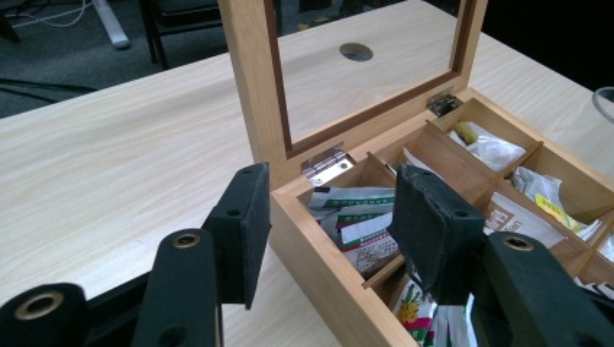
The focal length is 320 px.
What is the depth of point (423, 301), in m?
0.174
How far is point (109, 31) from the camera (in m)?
1.410
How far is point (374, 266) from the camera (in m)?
0.207
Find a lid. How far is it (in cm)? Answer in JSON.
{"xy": [359, 70], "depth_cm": 22.3}
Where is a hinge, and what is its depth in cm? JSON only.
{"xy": [330, 162], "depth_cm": 22.3}
